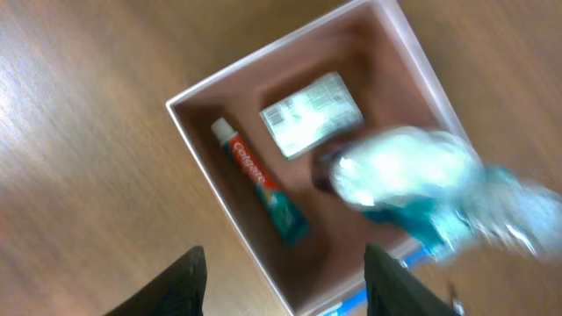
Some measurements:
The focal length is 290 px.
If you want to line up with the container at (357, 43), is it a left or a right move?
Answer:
right
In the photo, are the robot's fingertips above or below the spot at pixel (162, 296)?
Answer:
above
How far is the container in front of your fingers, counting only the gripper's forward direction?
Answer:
246 mm
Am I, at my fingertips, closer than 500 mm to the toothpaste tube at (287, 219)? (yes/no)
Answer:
yes
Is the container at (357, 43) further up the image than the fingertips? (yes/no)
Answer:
yes
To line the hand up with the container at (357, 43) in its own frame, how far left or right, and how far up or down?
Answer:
81 mm right and 56 mm up
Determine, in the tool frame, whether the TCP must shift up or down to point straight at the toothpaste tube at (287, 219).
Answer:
down
